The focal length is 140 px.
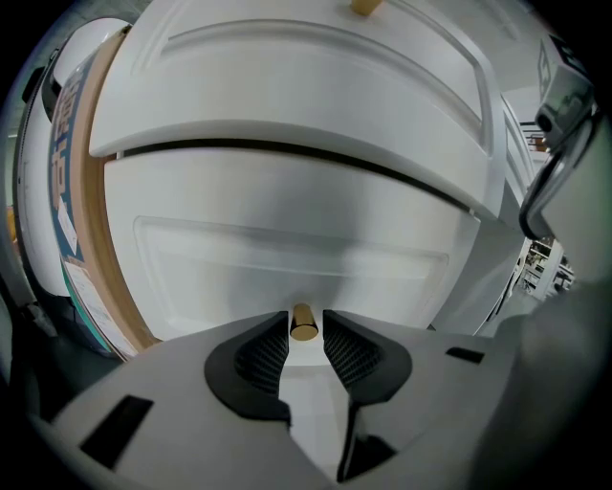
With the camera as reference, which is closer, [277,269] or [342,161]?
[342,161]

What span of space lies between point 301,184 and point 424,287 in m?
0.157

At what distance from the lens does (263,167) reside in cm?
7.2

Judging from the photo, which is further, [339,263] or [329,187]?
[339,263]

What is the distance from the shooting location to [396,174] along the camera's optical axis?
0.261ft

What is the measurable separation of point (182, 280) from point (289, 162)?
120 millimetres

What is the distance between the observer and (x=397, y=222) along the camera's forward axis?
0.092 metres

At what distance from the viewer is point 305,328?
0.328 ft

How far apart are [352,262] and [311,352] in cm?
12.0

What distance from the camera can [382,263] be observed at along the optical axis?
0.347ft

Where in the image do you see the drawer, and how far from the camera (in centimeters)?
[286,268], 9.9 centimeters

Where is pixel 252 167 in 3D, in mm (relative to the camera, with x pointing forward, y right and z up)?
(72, -29, 42)

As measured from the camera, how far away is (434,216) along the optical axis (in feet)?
0.305

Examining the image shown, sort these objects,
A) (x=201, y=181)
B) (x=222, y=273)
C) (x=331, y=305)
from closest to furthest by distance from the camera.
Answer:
(x=201, y=181)
(x=222, y=273)
(x=331, y=305)

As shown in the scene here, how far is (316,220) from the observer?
8.7 cm

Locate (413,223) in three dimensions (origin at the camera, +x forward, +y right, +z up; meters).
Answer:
(0.094, 0.081, 0.015)

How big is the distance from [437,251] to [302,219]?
0.128 metres

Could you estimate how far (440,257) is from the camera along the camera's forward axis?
0.111m
